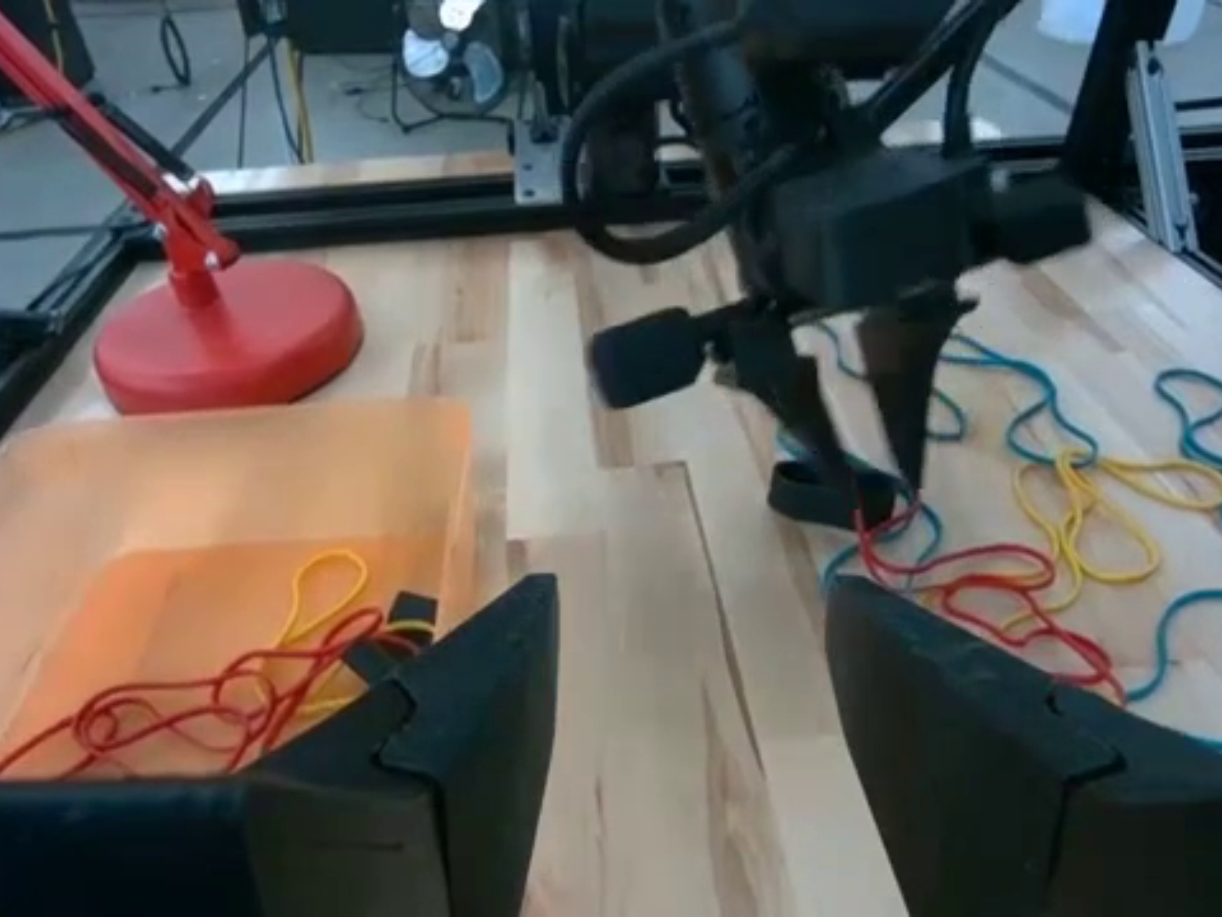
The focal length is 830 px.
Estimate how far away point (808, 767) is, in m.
0.278
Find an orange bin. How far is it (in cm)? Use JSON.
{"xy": [113, 556], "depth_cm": 36.3}
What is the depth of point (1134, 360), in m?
0.459
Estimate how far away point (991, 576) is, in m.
0.338
